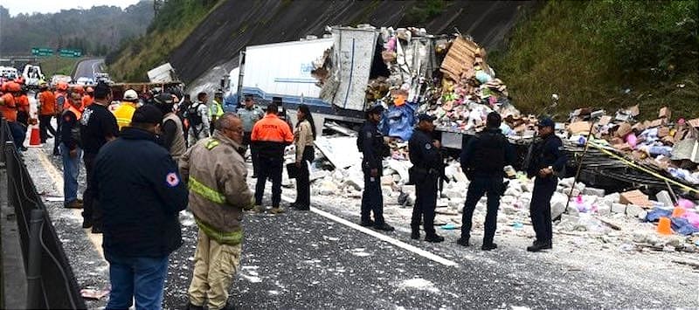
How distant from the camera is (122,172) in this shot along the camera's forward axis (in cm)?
386

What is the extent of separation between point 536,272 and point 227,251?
11.3 feet

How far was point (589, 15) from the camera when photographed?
66.4ft

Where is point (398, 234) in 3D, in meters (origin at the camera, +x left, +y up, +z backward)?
(-0.62, -1.00, -8.15)

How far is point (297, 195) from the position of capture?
952cm

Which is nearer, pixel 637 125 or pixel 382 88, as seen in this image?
pixel 637 125

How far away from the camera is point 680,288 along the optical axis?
6.46m

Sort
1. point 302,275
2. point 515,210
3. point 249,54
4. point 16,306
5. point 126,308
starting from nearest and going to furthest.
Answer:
point 16,306, point 126,308, point 302,275, point 515,210, point 249,54

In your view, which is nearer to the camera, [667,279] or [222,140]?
[222,140]

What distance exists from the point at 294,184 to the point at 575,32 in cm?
1343

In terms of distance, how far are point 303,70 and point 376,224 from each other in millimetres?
12020

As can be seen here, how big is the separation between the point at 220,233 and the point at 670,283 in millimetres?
4682

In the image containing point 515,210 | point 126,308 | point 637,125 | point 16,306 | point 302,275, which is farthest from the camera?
point 637,125

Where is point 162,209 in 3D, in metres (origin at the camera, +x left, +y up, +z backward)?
(1.15, -0.33, -3.98)

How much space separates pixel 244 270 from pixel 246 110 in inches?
219

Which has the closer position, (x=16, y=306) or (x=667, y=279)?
(x=16, y=306)

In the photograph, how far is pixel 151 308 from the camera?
4254mm

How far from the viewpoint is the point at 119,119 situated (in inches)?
287

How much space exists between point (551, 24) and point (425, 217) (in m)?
17.4

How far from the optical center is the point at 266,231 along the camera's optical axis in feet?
26.1

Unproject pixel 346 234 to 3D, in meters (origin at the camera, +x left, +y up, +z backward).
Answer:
(0.04, -0.98, -7.97)

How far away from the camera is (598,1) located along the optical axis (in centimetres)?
2136

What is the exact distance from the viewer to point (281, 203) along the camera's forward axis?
32.9 feet
